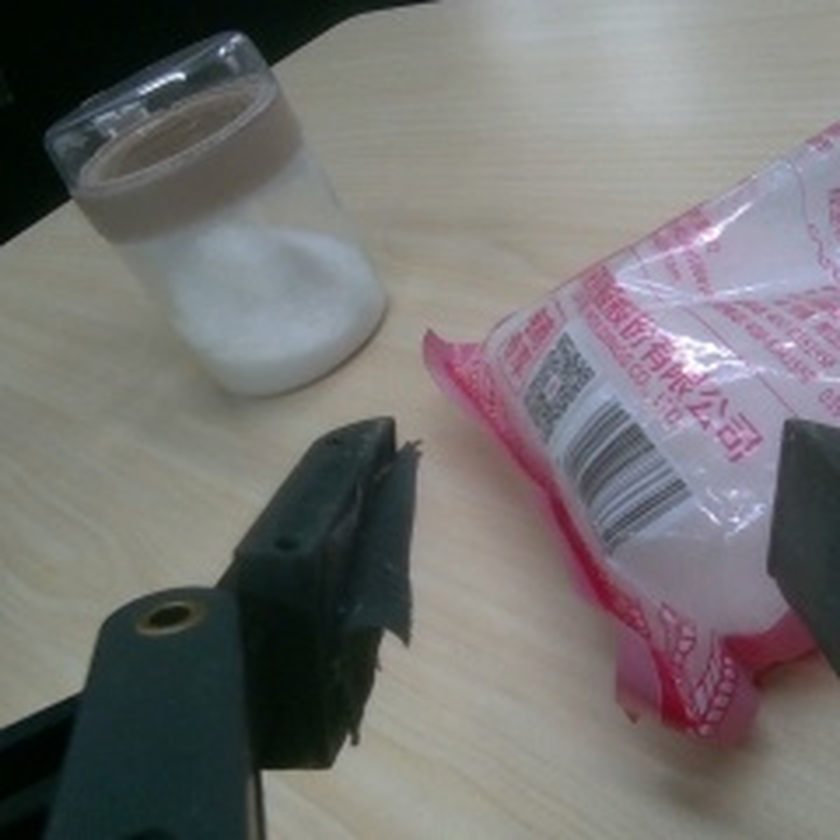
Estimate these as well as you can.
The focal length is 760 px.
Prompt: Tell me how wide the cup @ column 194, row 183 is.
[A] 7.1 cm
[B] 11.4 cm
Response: [A] 7.1 cm

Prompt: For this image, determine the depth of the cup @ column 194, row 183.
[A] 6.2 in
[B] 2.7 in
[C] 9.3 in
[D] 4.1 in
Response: [C] 9.3 in

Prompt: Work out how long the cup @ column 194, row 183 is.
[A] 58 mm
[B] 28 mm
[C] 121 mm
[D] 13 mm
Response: [C] 121 mm

